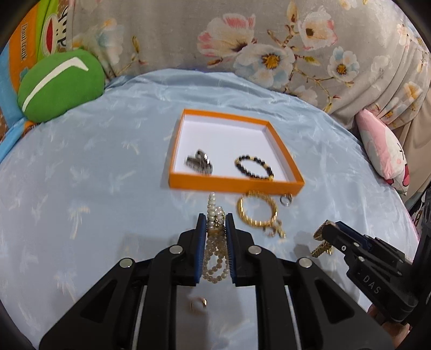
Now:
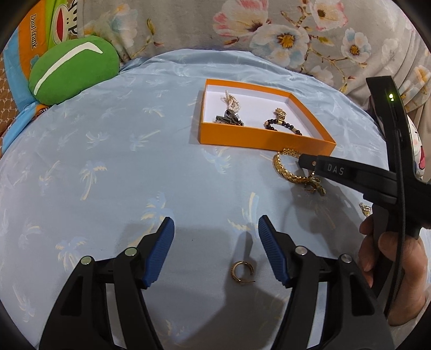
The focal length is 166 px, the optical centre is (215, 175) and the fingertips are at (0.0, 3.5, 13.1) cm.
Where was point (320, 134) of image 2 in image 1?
[291, 170]
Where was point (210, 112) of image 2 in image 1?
[183, 150]
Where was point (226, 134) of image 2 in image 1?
[194, 182]
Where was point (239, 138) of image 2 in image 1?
[206, 184]
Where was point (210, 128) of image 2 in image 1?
[178, 177]
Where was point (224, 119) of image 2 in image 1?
[194, 161]
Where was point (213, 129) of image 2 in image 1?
[181, 178]
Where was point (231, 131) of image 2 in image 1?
[198, 179]
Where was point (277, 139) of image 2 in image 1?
[243, 184]
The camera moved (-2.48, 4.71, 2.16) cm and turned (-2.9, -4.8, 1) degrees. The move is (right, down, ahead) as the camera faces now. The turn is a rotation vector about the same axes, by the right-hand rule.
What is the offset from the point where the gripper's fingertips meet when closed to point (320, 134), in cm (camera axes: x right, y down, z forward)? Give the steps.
Match in image 1: (291, 170)
Lens distortion: too large to triangulate
Depth: about 24.3 cm
Right of the camera: about 18.6 cm
Down from the camera: about -7.2 cm
Offset = (right, down, depth) - fingertips = (18.6, -7.2, 24.3) - (0.0, 3.5, 13.1) = (18.6, -10.7, 11.2) cm
Between the fingers? no
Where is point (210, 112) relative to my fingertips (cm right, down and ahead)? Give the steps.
Match in image 1: (183, 150)
Lens distortion: too large to triangulate
Depth: about 26.9 cm
Right of the camera: about -0.9 cm
Down from the camera: about -10.6 cm
Offset = (right, down, depth) - fingertips = (-0.9, -10.6, 26.9) - (0.0, 3.5, 13.1) = (-0.9, -14.1, 13.8) cm
Between the fingers? no
